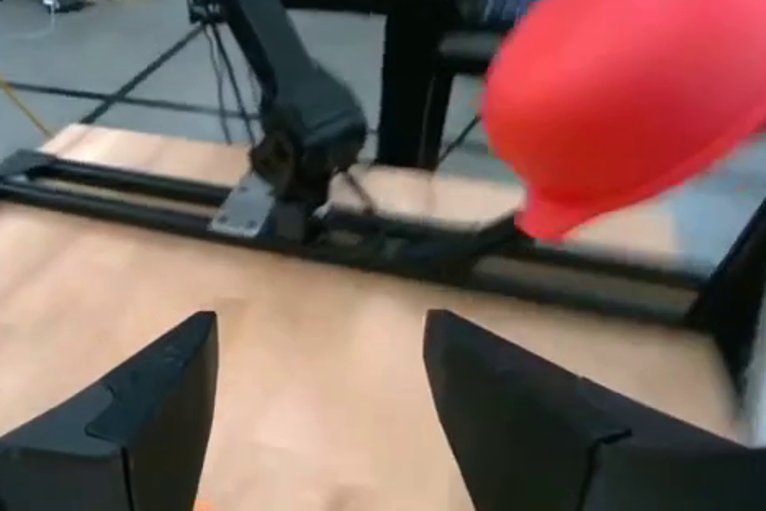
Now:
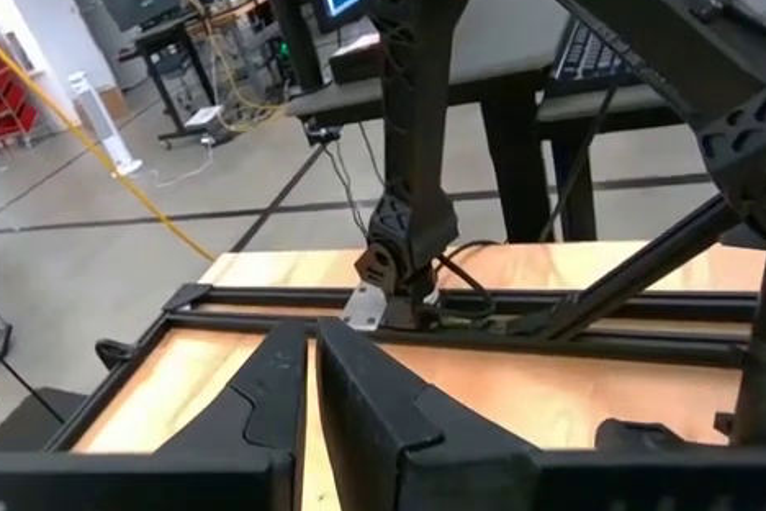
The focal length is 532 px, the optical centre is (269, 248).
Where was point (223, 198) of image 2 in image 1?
[62, 73]
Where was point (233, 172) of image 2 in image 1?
[77, 46]
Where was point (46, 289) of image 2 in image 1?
out of view
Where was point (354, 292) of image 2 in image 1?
[232, 191]
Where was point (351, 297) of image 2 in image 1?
[228, 196]
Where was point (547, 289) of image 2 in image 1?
[436, 220]
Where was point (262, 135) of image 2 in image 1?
[118, 12]
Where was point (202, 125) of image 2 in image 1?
out of view
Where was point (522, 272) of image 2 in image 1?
[409, 200]
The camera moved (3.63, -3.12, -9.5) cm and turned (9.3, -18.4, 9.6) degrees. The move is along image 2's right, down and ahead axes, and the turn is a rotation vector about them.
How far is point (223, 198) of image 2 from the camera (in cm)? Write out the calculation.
In image 1: (62, 73)
Lens distortion: small
Without the rotation = (62, 73) rotated by (-9.3, 18.4, -9.6) degrees = (229, 193)
Disparity in x = 229 - 223 = 6 px, too small to triangulate
Estimated depth: about 341.7 cm
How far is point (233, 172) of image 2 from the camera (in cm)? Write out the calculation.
In image 1: (77, 46)
Lens distortion: small
Without the rotation = (77, 46) rotated by (-9.3, 18.4, -9.6) degrees = (239, 167)
Disparity in x = 239 - 233 = 6 px, too small to triangulate
Estimated depth: about 370.8 cm
